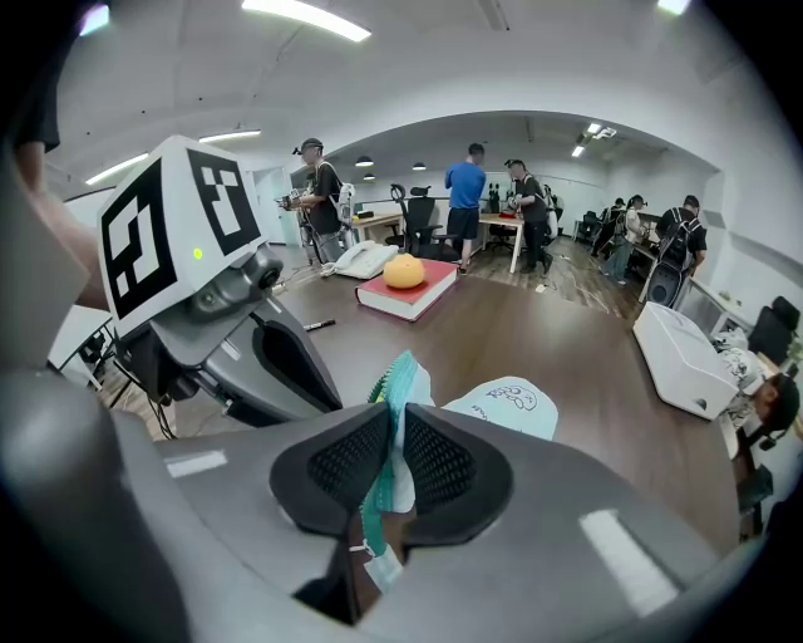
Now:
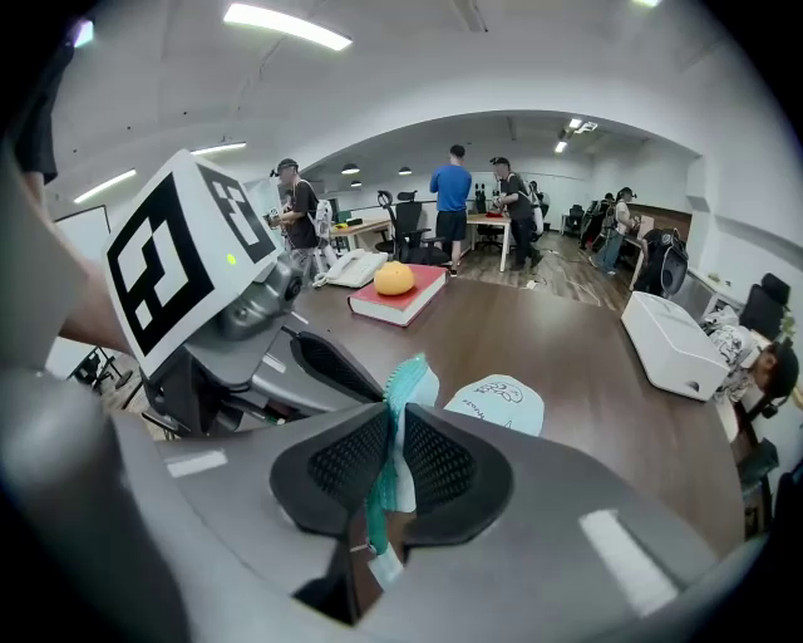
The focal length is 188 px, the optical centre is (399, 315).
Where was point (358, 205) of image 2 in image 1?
[370, 198]
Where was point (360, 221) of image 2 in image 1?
[371, 214]
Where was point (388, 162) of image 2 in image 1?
[403, 157]
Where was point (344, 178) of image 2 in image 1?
[357, 171]
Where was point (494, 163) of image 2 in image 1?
[510, 164]
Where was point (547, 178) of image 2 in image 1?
[563, 183]
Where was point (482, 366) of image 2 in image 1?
[491, 366]
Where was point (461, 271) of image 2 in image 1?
[470, 270]
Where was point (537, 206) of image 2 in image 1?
[552, 210]
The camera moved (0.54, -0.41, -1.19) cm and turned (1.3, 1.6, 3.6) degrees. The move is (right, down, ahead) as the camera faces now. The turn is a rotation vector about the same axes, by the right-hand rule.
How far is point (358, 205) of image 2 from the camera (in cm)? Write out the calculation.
Same point in image 1: (370, 198)
Lens distortion: too large to triangulate
Estimated depth ≈ 515.4 cm
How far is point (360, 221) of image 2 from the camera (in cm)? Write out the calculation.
Same point in image 1: (371, 214)
Lens distortion: small
With the camera's turn undone = (371, 214) rotated by (-1.3, -1.6, -3.6) degrees = (360, 221)
Parallax in x = 360 − 360 = 0 px, too small to triangulate
Estimated depth ≈ 277.9 cm
